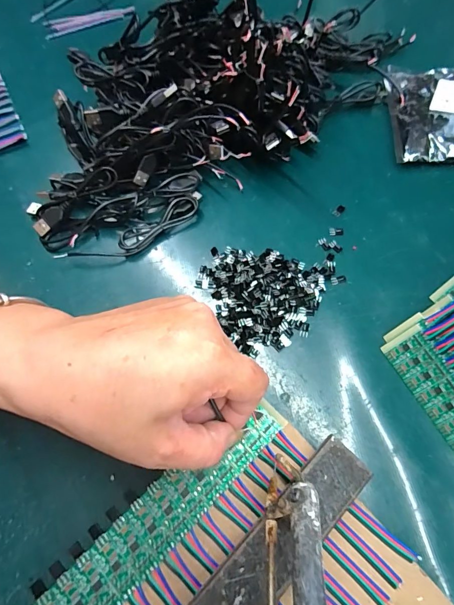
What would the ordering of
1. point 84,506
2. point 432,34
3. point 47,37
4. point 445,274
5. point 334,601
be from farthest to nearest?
1. point 47,37
2. point 432,34
3. point 445,274
4. point 84,506
5. point 334,601

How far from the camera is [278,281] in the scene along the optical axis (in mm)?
292

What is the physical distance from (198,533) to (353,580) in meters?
0.086

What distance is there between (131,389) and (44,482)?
0.152 m

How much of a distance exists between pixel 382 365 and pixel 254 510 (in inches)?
5.30

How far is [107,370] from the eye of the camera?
161mm

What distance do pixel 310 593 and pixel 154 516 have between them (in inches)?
4.11

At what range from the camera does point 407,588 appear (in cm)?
17.9

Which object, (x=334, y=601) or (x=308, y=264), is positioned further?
(x=308, y=264)

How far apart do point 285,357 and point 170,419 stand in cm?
12.3

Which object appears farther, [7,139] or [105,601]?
[7,139]

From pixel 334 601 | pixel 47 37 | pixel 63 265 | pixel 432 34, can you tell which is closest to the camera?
pixel 334 601

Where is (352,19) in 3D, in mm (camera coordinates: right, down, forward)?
(139, -311, 386)

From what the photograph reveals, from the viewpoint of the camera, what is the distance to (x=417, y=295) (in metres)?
0.279

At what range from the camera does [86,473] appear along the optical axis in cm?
25.6

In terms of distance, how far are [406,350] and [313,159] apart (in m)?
0.205

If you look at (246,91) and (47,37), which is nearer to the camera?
(246,91)

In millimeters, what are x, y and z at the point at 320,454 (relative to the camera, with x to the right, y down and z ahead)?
(52, 84, 195)

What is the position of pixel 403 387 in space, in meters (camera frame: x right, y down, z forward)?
(0.129, 0.062, 0.252)

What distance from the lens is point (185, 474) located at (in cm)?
21.3

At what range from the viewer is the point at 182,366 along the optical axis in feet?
0.526

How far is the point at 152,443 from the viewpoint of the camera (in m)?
0.168

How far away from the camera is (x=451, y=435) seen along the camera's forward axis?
0.232 m
